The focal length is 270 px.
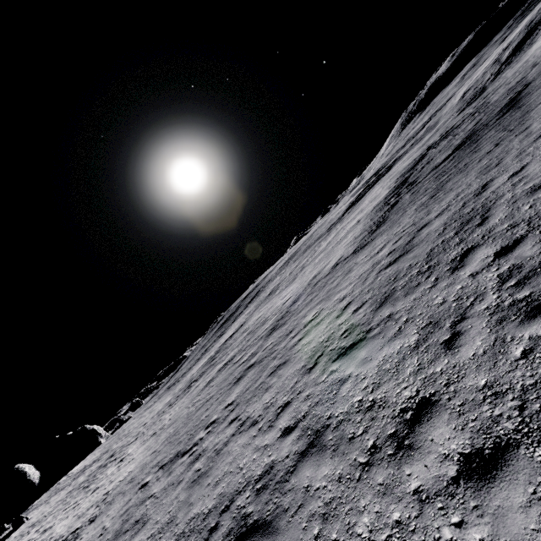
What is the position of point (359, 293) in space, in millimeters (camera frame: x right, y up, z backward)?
(3127, -815, -9484)

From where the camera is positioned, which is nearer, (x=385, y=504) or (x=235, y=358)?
(x=385, y=504)

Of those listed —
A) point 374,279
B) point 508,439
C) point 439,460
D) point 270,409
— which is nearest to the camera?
point 508,439

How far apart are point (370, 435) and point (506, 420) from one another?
185cm

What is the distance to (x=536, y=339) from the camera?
3.32m

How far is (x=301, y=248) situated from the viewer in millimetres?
54188

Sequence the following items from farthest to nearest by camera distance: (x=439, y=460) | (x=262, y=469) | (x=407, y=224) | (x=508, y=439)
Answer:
(x=407, y=224), (x=262, y=469), (x=439, y=460), (x=508, y=439)

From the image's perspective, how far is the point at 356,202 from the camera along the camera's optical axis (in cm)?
4144

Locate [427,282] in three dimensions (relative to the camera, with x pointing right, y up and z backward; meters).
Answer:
(3.77, -0.30, -6.51)

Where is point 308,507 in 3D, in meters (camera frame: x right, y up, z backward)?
(0.56, -3.48, -3.97)

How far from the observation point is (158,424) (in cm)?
2391

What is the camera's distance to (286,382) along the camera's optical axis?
8438mm

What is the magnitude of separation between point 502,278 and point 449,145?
1700 centimetres

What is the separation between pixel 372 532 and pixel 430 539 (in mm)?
699

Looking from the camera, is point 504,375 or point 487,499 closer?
point 487,499

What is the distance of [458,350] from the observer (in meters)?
4.12

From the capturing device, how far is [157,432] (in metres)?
20.7

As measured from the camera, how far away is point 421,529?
2.71 metres

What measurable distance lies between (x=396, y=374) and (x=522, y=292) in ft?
7.54

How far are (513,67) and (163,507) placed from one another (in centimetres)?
3618

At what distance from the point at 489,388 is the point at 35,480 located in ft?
226

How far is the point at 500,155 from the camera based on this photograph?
9.78 m

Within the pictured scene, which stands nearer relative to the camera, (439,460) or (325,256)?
(439,460)
